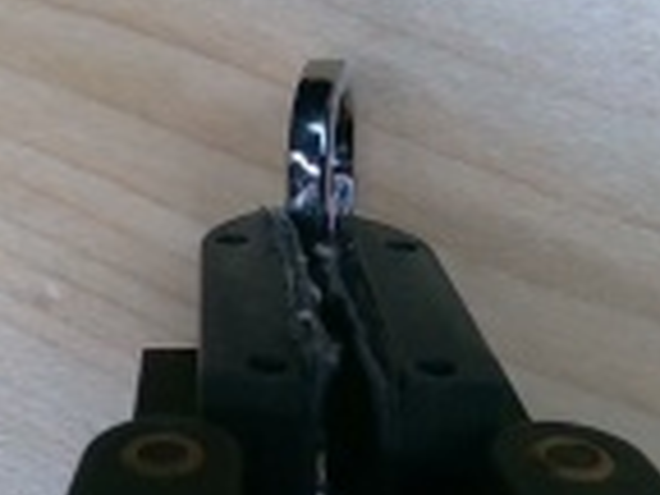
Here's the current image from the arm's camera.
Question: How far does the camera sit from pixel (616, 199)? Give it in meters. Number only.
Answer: 0.122

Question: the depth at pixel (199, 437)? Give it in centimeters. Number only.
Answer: 7.4

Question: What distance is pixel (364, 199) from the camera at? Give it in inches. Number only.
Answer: 4.7

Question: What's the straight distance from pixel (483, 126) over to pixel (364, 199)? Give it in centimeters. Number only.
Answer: 1.7

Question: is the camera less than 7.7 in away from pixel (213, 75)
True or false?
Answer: true

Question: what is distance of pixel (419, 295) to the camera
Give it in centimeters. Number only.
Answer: 8.9

